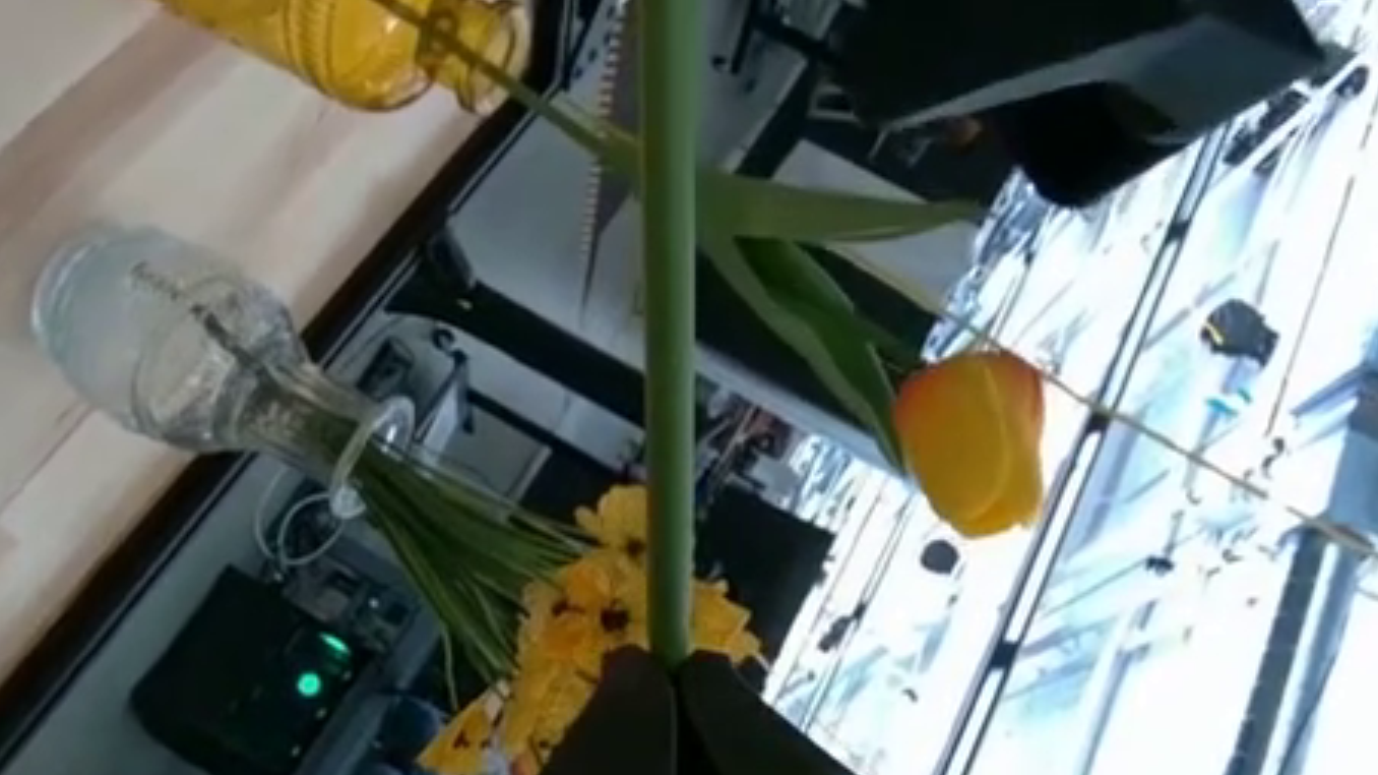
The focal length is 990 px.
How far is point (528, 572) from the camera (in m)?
0.321
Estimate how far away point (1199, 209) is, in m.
4.115
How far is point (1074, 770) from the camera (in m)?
3.502
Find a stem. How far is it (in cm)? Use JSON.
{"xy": [666, 315], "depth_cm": 9.7}
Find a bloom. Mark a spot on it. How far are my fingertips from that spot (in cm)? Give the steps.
Where the fingertips would meet: pixel (670, 701), depth ≈ 10.9 cm
Bloom: pixel (971, 395), depth ≈ 21.6 cm
Ahead = object depth - fingertip depth = 21.6 - 10.9 = 10.7 cm
Right of the fingertips ≈ 7.7 cm
Down from the fingertips ≈ -4.9 cm
Total distance = sqrt(ahead^2 + right^2 + down^2) = sqrt(10.7^2 + 7.7^2 + (-4.9)^2) = 14.1 cm
